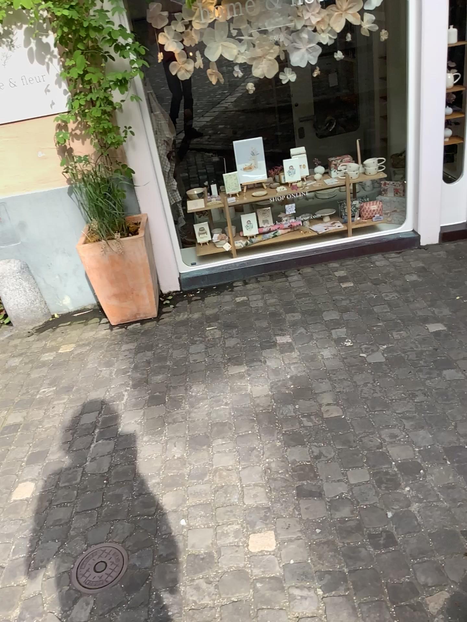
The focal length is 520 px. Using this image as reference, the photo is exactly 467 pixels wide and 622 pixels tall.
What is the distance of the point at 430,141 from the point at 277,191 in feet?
3.70

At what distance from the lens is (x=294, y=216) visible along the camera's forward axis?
14.1 ft

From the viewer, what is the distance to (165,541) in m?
1.79

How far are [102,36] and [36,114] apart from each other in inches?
27.2

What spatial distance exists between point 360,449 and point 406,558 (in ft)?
1.68

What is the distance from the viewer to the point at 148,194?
4156 millimetres

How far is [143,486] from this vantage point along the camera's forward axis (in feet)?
6.74

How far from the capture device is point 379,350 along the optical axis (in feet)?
9.07

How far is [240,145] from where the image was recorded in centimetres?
400

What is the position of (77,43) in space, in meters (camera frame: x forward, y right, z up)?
(2.84, -0.85, 1.43)

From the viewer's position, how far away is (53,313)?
3789mm

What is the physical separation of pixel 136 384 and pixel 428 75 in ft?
8.71

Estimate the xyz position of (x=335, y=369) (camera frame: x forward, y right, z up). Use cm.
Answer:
(266, 53, -33)

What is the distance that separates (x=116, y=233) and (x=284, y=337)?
1.25 m

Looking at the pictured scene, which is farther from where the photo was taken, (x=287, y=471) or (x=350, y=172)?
(x=350, y=172)

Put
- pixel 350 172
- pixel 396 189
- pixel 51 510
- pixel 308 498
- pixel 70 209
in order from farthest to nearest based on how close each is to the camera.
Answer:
pixel 396 189
pixel 350 172
pixel 70 209
pixel 51 510
pixel 308 498

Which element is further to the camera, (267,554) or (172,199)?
(172,199)

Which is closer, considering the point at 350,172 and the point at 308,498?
the point at 308,498

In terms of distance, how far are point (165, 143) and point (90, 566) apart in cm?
375

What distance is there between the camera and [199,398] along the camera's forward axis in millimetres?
2566

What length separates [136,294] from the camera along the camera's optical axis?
3385 millimetres

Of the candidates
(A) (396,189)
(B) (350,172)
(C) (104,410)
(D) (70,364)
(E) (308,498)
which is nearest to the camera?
(E) (308,498)

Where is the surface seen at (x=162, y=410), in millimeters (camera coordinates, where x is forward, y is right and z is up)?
(2518, -338, -518)
